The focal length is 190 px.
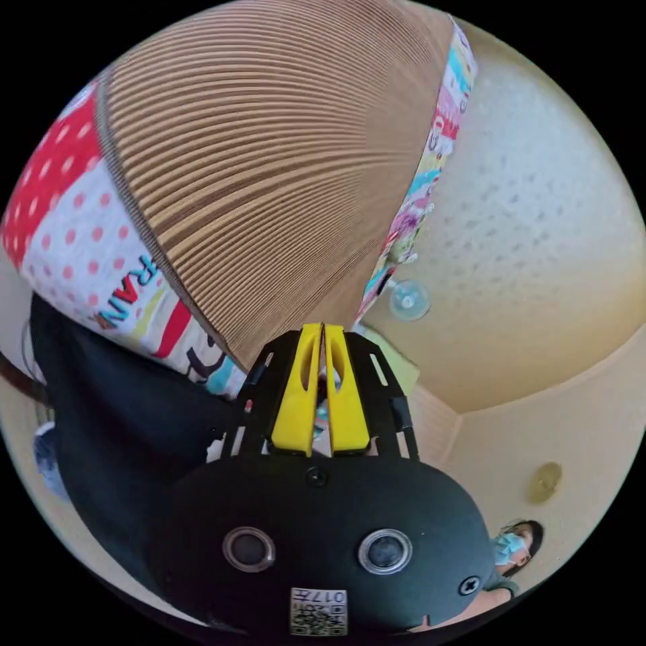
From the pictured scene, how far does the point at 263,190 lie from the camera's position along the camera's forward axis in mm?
157

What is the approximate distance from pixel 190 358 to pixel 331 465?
0.20 metres

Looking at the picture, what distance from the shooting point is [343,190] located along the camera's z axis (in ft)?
0.89

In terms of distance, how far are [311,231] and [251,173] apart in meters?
0.15

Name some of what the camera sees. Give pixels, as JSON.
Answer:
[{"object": "ribbed straw mat", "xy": [256, 161]}, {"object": "person", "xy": [515, 548]}, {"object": "dark garment", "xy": [114, 431]}, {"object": "patchwork quilt", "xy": [87, 222]}]

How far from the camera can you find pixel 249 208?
0.16 m

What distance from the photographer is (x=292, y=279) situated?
0.32 metres

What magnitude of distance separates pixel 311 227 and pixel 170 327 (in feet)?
0.77

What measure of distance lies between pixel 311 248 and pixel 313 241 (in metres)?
0.01

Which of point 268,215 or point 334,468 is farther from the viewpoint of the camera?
point 268,215

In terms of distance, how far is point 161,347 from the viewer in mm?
133

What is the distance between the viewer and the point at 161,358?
13.8 centimetres

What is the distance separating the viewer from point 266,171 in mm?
142

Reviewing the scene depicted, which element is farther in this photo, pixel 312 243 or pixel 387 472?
pixel 312 243

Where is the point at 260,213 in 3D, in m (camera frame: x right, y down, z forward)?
(-0.070, -0.123, 0.173)

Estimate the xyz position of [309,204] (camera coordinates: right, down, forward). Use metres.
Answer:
(-0.023, -0.173, 0.229)

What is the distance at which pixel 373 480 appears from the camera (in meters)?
0.04
